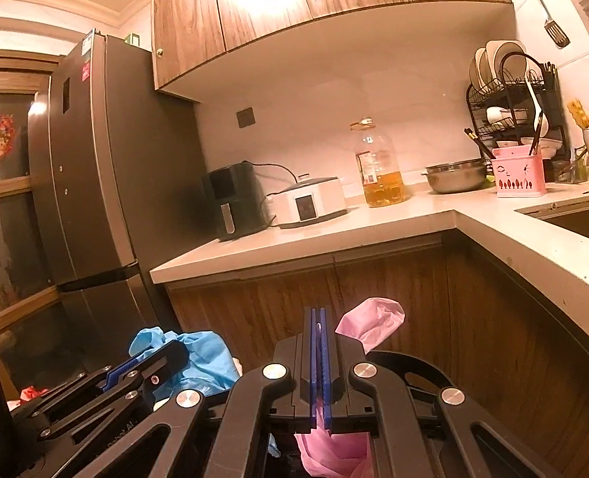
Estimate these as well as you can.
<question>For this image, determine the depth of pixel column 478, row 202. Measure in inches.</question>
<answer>24.4</answer>
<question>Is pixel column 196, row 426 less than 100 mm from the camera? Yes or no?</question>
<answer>yes</answer>
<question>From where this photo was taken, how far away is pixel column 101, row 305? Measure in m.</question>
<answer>0.874</answer>
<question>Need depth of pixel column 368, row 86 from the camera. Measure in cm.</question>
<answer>110.4</answer>
